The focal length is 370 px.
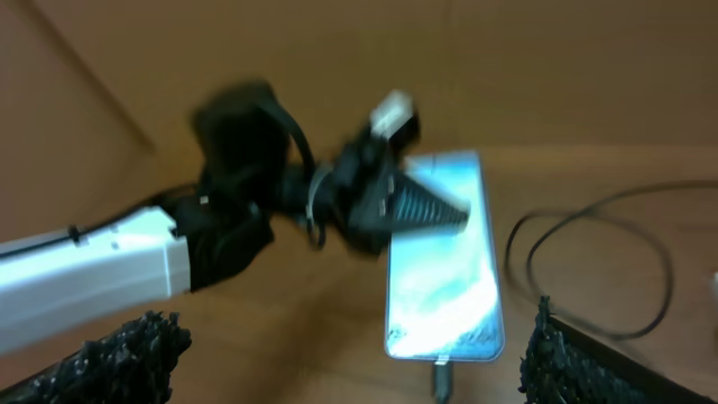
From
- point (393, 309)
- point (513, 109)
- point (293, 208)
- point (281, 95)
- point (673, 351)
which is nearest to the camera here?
point (393, 309)

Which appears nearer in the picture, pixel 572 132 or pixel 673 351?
pixel 673 351

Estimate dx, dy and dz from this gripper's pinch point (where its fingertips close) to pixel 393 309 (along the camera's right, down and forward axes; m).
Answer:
(0.027, 0.043, 0.166)

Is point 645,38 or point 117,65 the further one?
point 117,65

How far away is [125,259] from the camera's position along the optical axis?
0.792 ft

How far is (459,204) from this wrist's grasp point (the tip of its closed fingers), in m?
0.20

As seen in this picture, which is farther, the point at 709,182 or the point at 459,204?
the point at 709,182

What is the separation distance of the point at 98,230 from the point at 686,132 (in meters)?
0.79

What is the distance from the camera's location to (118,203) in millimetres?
904

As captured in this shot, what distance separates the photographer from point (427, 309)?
25.5 cm

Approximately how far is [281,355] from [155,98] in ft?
2.25

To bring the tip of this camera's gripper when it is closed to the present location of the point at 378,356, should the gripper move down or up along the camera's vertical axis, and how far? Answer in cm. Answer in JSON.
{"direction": "down", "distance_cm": 17.6}

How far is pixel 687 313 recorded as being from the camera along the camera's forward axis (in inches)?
16.65

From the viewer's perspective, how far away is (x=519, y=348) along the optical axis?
448mm

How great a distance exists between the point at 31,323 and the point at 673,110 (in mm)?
792

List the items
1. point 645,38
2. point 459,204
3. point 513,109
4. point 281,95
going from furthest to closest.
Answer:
point 281,95 → point 513,109 → point 645,38 → point 459,204

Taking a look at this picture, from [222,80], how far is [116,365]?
0.78m

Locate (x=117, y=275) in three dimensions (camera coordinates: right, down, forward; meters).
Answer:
(-0.159, 0.050, 0.242)

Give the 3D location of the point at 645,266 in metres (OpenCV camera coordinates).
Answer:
(0.376, 0.086, 0.467)

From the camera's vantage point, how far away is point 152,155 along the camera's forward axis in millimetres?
1011

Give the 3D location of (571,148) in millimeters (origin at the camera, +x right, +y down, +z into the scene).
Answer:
(372, -89, 622)

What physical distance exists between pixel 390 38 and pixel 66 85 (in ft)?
2.60

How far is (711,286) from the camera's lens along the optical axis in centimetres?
43.3

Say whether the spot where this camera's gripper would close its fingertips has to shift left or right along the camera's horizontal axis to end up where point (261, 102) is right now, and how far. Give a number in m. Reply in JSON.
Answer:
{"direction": "left", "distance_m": 0.070}

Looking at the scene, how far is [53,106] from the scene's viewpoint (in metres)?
0.83

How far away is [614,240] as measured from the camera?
0.50 meters

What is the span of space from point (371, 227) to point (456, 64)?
1.409 feet
